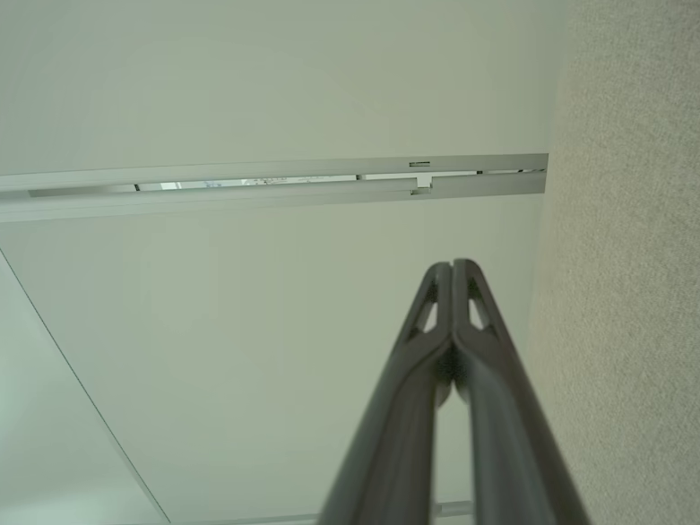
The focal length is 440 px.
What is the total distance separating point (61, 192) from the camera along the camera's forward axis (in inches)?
31.87

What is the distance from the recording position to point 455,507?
1.248 meters

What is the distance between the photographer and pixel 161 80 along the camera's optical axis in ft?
2.283

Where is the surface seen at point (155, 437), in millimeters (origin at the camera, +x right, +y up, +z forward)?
(-427, -393, 1110)

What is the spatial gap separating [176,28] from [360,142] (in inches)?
11.72

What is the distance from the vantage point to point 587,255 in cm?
28.9

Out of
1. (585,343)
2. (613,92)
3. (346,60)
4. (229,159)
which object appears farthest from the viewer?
(229,159)

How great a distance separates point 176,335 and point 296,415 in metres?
0.314

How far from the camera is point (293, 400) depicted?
1025 millimetres

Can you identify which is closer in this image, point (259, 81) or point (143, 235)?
point (259, 81)

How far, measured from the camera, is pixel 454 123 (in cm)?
68.3

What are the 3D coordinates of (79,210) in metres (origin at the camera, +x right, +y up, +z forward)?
(-0.437, 0.086, 0.815)

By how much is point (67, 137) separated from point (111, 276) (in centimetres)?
24.9

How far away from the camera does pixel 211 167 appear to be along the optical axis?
2.487 ft

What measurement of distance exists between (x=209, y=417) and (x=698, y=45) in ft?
3.621

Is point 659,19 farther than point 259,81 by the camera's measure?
No

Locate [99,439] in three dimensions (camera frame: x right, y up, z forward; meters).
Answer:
(-0.545, -0.392, 1.113)

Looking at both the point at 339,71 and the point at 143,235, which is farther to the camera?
the point at 143,235

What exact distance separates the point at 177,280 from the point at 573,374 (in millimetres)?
726

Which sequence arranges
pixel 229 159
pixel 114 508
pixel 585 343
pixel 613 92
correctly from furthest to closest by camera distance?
pixel 114 508 → pixel 229 159 → pixel 585 343 → pixel 613 92

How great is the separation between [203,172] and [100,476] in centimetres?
85.4

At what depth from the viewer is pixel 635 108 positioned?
0.212 meters

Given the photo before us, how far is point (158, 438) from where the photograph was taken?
1.114 metres
